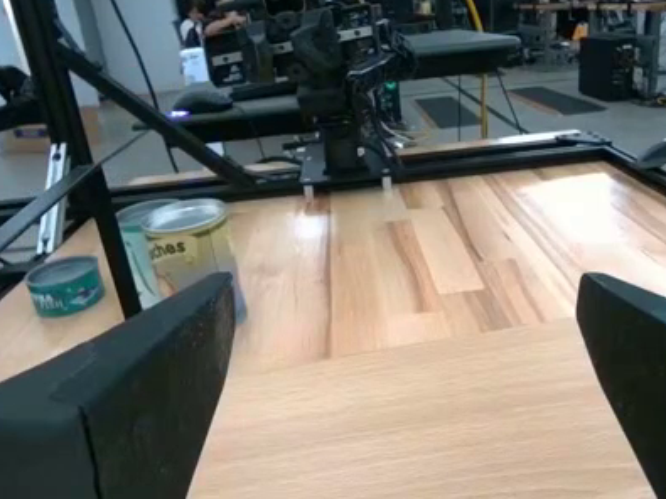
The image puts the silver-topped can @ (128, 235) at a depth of 47.1 cm.
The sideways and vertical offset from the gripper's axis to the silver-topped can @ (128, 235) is 21.4 cm to the left and 13.8 cm down.
